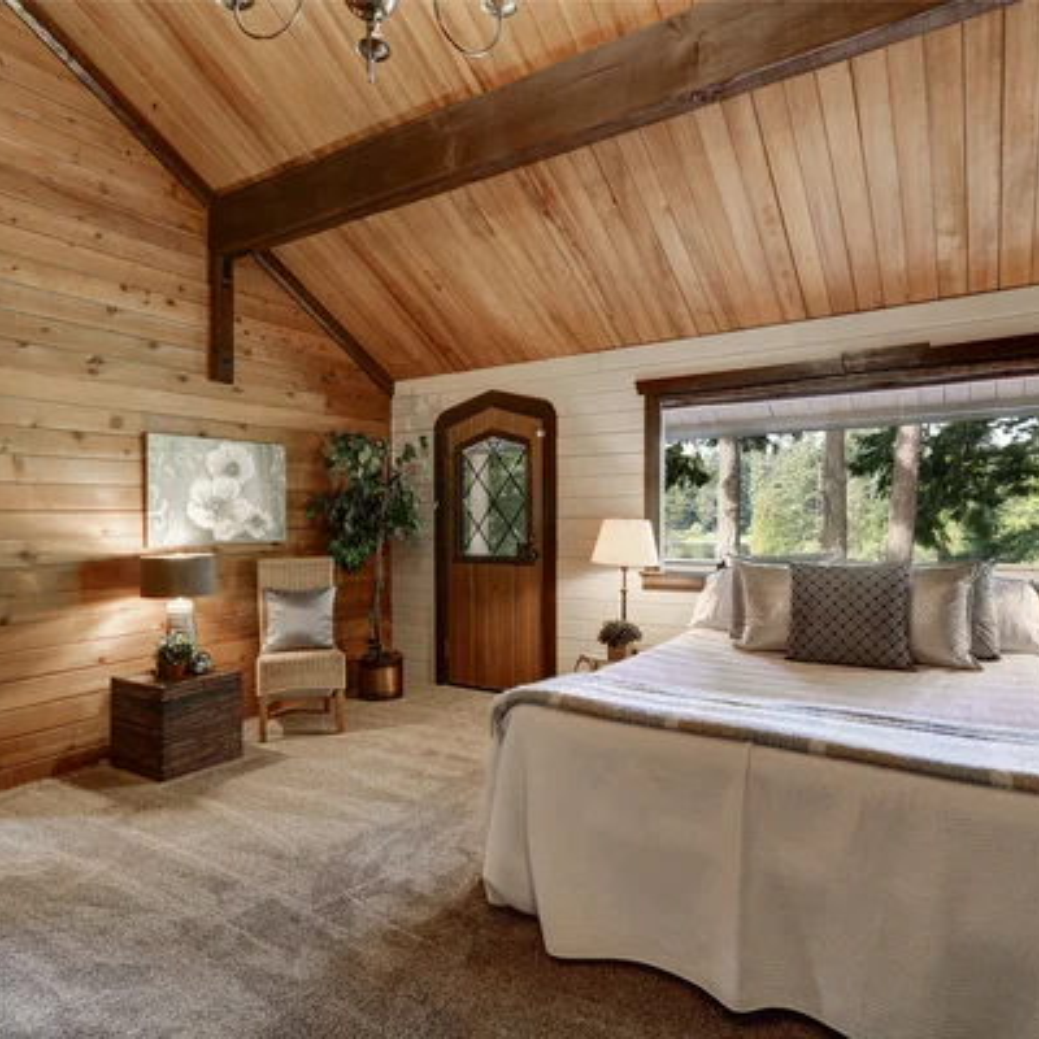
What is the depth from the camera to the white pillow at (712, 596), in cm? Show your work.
Opposite edges: (719, 565), (719, 631)
Physical size parallel to the image plane ≈ 34.7 cm
Size in pixels = 631 − 565 = 66 px
Focal length ≈ 730 px
Depth = focal length × physical size ÷ size in pixels = 730 × 34.7 ÷ 66 = 383.8 cm
